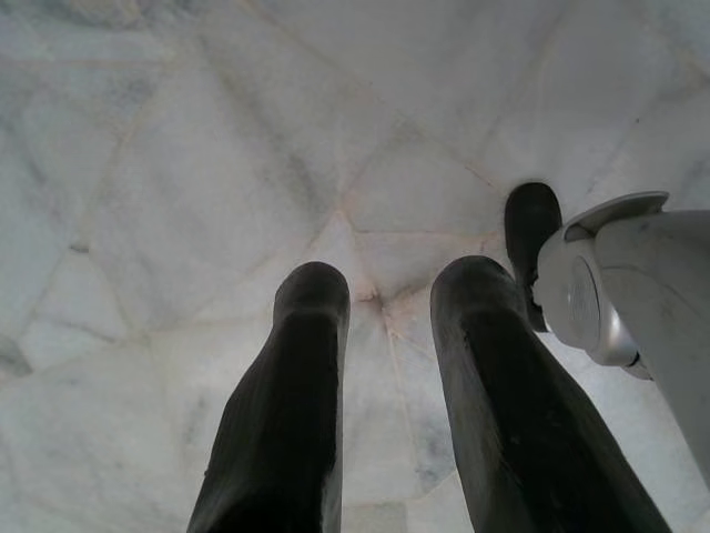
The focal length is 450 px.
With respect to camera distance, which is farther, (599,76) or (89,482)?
(89,482)

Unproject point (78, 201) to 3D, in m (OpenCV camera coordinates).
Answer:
(-0.402, -0.094, 0.655)

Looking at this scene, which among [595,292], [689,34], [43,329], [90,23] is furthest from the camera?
[43,329]

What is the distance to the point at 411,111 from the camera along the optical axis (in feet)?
1.90

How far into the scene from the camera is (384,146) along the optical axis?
1.932 feet

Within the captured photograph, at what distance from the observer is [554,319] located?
0.33 meters

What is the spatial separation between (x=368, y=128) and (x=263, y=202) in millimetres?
170

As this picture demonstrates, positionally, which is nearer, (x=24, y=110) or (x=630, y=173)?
(x=630, y=173)

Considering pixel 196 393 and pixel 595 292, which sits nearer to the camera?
pixel 595 292

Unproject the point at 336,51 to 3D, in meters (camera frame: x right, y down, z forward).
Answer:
(-0.030, -0.270, 0.577)

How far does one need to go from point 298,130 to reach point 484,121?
234 mm

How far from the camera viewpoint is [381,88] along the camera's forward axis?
578 mm

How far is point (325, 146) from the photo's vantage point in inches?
23.51

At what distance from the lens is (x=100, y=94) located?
624 millimetres

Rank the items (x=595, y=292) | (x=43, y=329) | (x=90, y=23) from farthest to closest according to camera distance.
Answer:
(x=43, y=329) > (x=90, y=23) > (x=595, y=292)

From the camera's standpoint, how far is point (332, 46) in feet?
1.89

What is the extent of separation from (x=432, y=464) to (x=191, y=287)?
42.7 cm

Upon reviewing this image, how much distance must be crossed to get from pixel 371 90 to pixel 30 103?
1.559 ft

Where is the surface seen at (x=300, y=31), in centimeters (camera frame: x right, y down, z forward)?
(-7.6, -29.6, 57.8)

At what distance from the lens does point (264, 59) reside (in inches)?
23.17

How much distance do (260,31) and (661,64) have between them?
0.49 metres

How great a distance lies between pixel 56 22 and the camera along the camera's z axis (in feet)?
2.02

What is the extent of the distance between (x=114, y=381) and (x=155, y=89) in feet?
1.42
